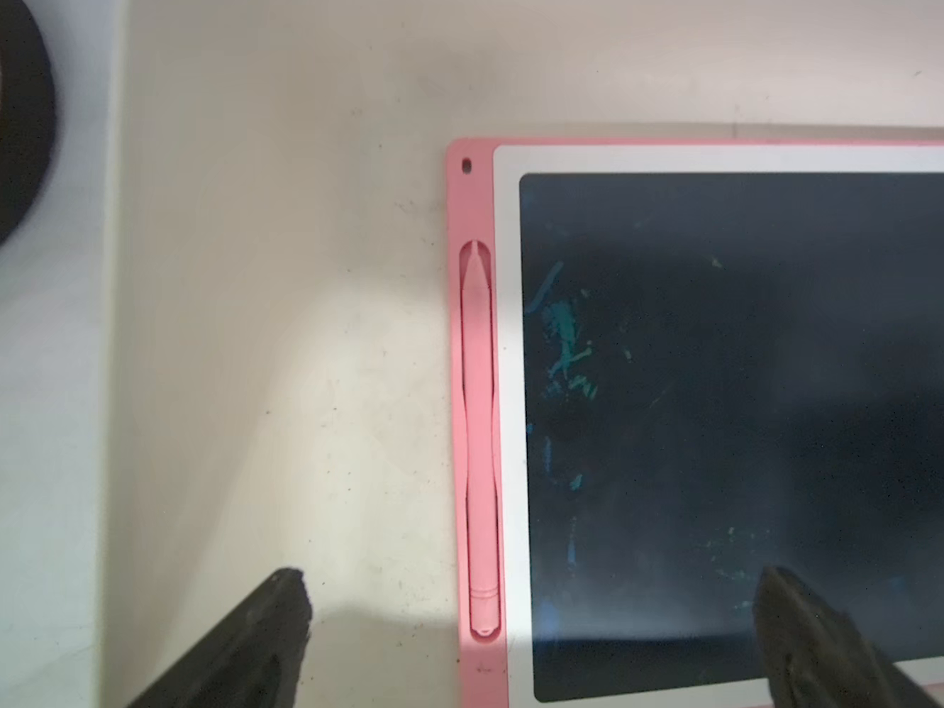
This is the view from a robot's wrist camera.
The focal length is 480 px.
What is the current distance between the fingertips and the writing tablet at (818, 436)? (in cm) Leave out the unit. 12.4
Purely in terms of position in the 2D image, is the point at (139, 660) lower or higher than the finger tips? lower
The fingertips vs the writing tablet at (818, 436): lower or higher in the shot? lower
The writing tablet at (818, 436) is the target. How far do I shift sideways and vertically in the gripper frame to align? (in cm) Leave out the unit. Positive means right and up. 10.3, -2.0
